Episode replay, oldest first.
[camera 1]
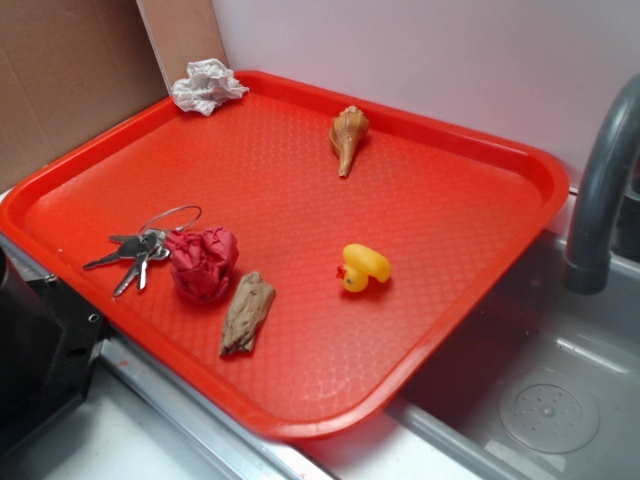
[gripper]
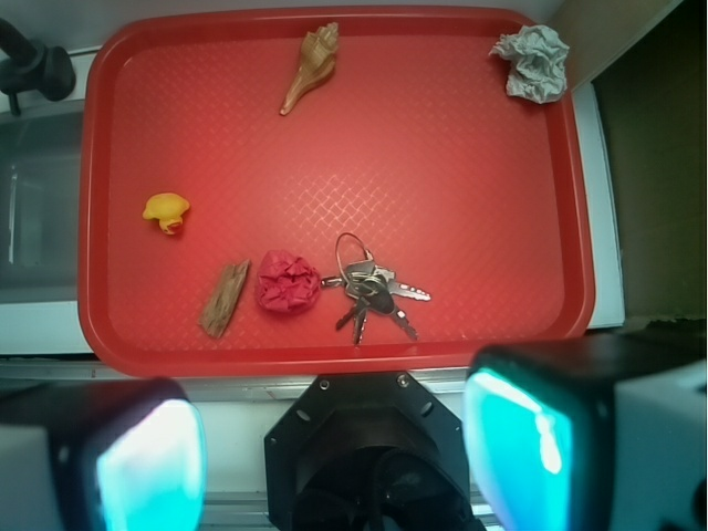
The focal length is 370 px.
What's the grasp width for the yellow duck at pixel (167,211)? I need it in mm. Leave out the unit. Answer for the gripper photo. 30
